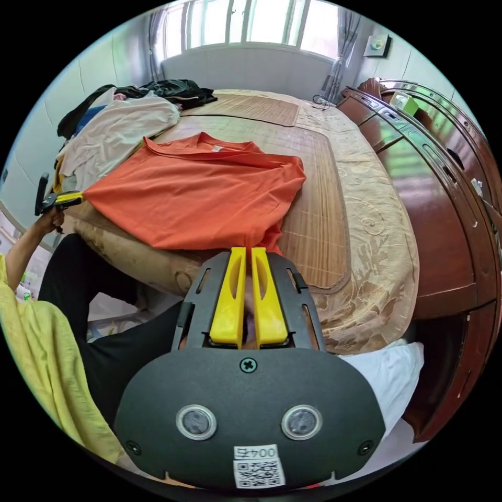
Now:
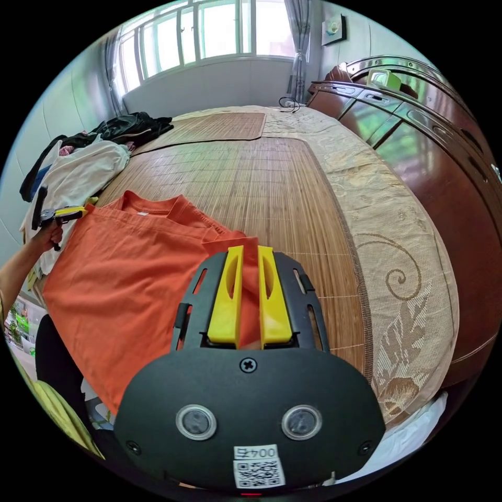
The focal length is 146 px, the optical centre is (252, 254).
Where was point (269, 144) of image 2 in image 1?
[299, 132]
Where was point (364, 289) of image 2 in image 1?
[346, 222]
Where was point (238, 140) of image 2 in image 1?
[276, 124]
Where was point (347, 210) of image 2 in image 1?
[344, 184]
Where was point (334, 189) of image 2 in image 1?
[338, 171]
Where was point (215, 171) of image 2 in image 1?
[261, 143]
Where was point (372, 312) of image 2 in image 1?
[350, 235]
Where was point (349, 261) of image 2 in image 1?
[339, 207]
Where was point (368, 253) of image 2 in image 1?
[352, 207]
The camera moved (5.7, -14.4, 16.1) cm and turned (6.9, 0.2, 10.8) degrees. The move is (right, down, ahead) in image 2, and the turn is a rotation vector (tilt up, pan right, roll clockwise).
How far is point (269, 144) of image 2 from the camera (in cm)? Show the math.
Same point in image 1: (299, 132)
Lens distortion: too large to triangulate
Estimated depth ≈ 44.3 cm
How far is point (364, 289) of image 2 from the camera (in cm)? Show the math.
Same point in image 1: (346, 222)
Lens distortion: too large to triangulate
Estimated depth ≈ 18.4 cm
